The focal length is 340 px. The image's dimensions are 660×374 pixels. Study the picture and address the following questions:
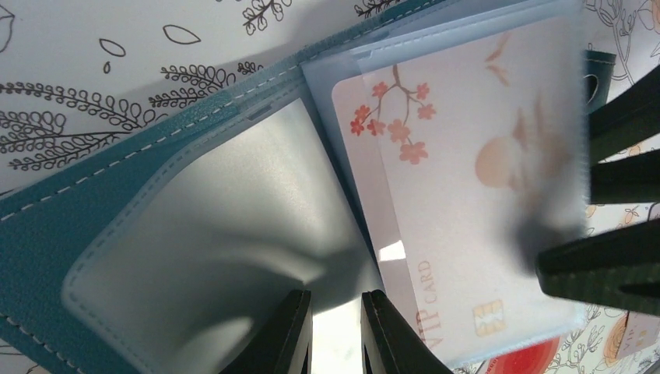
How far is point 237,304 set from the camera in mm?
88

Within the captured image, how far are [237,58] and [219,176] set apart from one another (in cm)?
2.7

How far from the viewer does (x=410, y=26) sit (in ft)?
0.236

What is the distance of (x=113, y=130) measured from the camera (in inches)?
2.72

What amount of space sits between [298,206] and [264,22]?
44 mm

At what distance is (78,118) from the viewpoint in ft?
0.217

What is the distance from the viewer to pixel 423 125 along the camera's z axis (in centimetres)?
7.5

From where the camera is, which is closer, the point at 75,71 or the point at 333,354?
the point at 75,71

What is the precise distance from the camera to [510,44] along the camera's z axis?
72 millimetres

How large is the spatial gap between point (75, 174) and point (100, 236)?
0.046ft

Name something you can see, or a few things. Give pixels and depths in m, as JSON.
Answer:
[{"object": "pale credit card", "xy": [467, 156], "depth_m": 0.079}]

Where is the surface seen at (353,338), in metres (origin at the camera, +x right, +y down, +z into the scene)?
(0.007, 0.048, 0.106)

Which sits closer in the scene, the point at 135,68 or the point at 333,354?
the point at 135,68

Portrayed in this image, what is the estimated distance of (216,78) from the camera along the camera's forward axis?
0.075m

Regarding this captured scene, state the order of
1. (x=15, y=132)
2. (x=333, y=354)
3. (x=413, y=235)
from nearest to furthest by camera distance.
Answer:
1. (x=15, y=132)
2. (x=413, y=235)
3. (x=333, y=354)

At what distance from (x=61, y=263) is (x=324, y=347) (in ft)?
0.235

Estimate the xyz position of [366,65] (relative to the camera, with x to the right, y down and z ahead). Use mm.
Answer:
(7, -25, 70)

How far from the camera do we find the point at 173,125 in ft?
0.239
